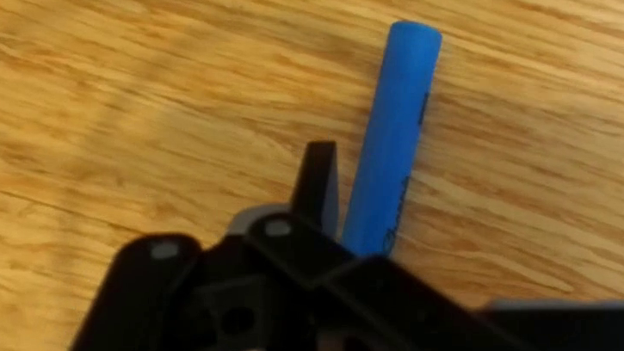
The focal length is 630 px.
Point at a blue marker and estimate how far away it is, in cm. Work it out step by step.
Position in the image: (385, 167)
Endpoints: (365, 133), (416, 145)
Size in the image = sqrt((416 - 365)^2 + (145 - 133)^2) = 52 px
Actual size ≈ 1.6 cm
Distance = focal length * actual size / size in the image = 630 * 1.6 / 52 = 19.4 cm
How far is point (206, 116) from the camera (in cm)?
21.5
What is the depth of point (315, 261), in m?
0.105
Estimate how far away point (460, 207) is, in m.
0.212
